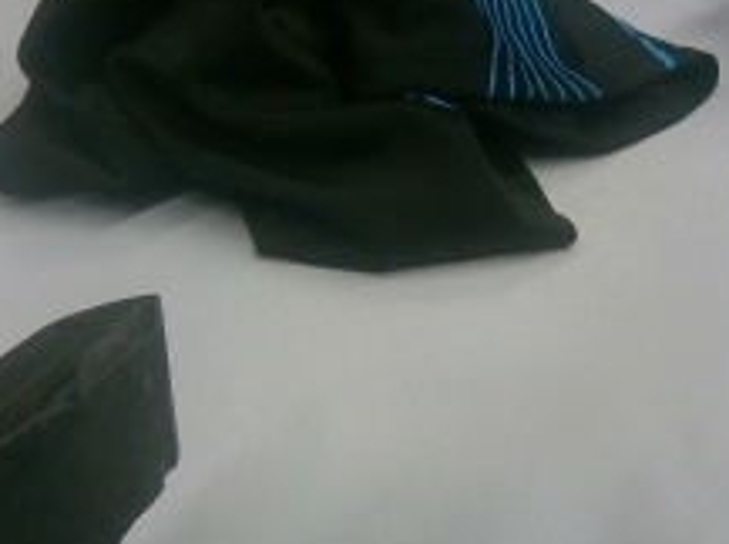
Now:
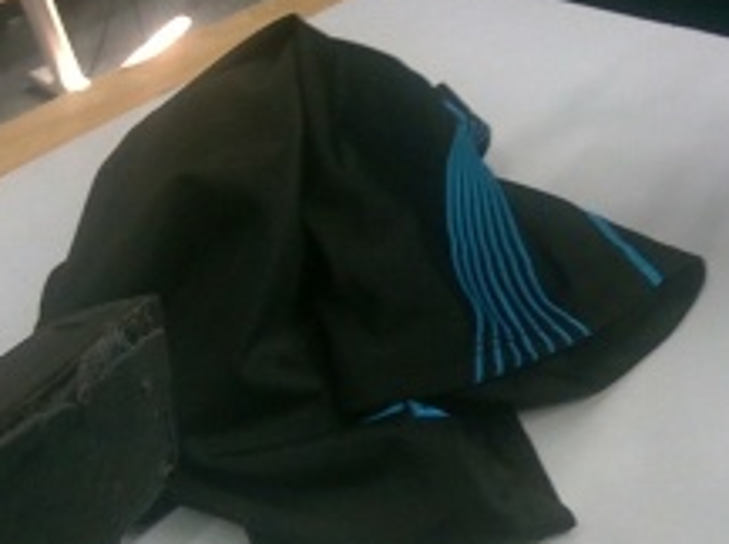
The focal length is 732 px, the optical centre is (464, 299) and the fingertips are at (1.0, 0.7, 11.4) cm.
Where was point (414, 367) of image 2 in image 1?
[431, 64]
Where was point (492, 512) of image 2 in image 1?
[498, 198]
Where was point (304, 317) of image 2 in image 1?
[322, 9]
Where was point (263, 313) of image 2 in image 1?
out of view
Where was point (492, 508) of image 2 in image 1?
[498, 194]
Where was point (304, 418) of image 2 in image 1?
[313, 95]
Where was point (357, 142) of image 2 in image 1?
out of view
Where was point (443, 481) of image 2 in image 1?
[453, 162]
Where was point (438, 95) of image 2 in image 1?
out of view
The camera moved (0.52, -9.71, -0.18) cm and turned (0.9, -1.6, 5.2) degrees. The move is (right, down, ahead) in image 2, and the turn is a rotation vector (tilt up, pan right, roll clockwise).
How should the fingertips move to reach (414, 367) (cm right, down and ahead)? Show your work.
In image 1: (431, 64)
Lens distortion: small
Without the rotation = (431, 64) rotated by (-0.9, 1.6, -5.2) degrees = (431, 80)
Parallax in y = 80 - 367 = -287 px
Pixels from centre = 80 - 299 = -219 px
Depth = (focal length * move down - pixels from centre * move ahead) / parallax = (732 * (-9.71) - (-219) * (-0.18)) / (-287) = (-7107.72 - 39.42) / (-287) = -7147.14 / (-287) = 24.9 cm
Right of the camera = (x - centre x) * depth / focal length = (414 - 464) * 24.9 / 732 = -1.7 cm
Down from the camera = (y - centre y) * depth / focal length = (367 - 299) * 24.9 / 732 = 2.3 cm
Offset = (right, down, depth) - fingertips = (-1.7, 2.3, 24.9) - (1.0, 0.7, 11.4) = (-2.7, 1.6, 13.5) cm
Is that point where the fingertips would close? no
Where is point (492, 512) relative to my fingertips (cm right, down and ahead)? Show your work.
In image 1: (498, 198)
Lens distortion: small
Without the rotation = (498, 198) rotated by (-0.9, 1.6, -5.2) degrees = (510, 206)
Parallax in y = 206 - 512 = -306 px
Pixels from centre = 206 - 299 = -93 px
Depth = (focal length * move down - pixels from centre * move ahead) / parallax = (732 * (-9.71) - (-93) * (-0.18)) / (-306) = (-7107.72 - 16.74) / (-306) = -7124.46 / (-306) = 23.3 cm
Right of the camera = (x - centre x) * depth / focal length = (492 - 464) * 23.3 / 732 = 0.9 cm
Down from the camera = (y - centre y) * depth / focal length = (512 - 299) * 23.3 / 732 = 6.8 cm
Offset = (right, down, depth) - fingertips = (0.9, 6.8, 23.3) - (1.0, 0.7, 11.4) = (-0.1, 6.1, 11.9) cm
Is that point where the fingertips would close? no
